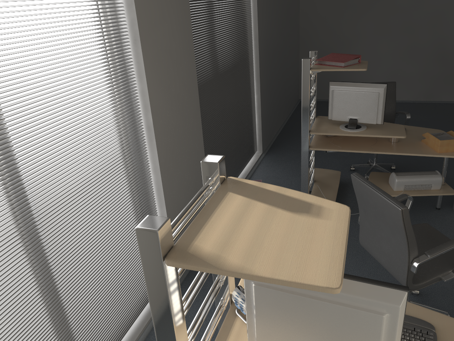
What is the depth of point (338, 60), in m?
3.574
